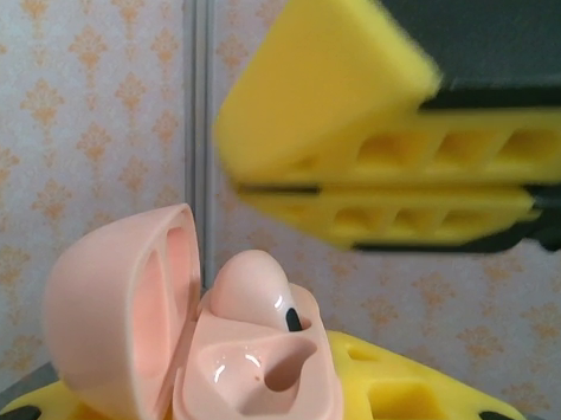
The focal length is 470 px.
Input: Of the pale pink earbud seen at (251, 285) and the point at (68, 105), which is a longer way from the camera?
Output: point at (68, 105)
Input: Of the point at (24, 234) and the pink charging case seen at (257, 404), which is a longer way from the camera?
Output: point at (24, 234)
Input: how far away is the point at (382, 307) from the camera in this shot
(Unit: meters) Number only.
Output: 0.734
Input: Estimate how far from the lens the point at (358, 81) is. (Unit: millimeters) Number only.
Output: 68
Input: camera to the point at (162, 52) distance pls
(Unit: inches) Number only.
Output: 26.9
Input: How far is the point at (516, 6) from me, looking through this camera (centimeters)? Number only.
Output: 7.0
